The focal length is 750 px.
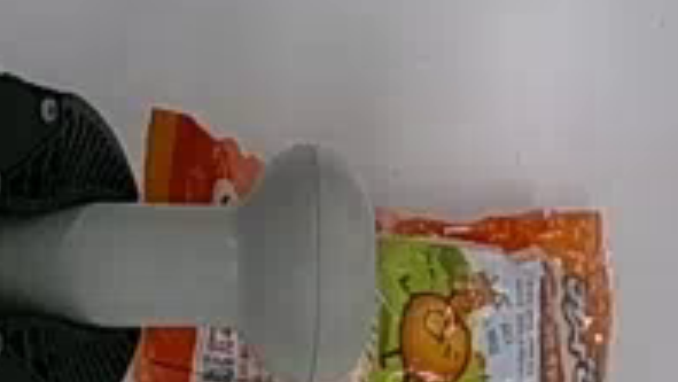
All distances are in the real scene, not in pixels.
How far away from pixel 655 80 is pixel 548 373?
0.22 meters

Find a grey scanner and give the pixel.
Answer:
(308, 263)

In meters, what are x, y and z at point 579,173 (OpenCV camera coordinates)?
(0.134, -0.009, 0.413)

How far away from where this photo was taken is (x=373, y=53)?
1.217 feet

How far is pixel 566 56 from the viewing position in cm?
42.1

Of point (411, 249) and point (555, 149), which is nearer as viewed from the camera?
point (411, 249)

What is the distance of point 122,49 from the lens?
1.056ft

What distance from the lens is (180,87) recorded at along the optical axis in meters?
0.33

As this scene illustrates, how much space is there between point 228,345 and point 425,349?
0.07 meters

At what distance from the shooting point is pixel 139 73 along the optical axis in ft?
1.06

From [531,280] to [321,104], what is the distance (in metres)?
0.13

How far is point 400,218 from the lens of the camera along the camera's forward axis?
339 millimetres

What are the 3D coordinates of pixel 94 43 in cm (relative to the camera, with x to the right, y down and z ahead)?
(-10.0, -6.0, 31.7)

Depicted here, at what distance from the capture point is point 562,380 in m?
0.31

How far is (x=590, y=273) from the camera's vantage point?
1.146 feet

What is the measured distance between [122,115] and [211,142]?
6.3 cm

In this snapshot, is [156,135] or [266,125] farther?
[266,125]

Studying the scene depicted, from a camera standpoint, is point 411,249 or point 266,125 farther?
point 266,125
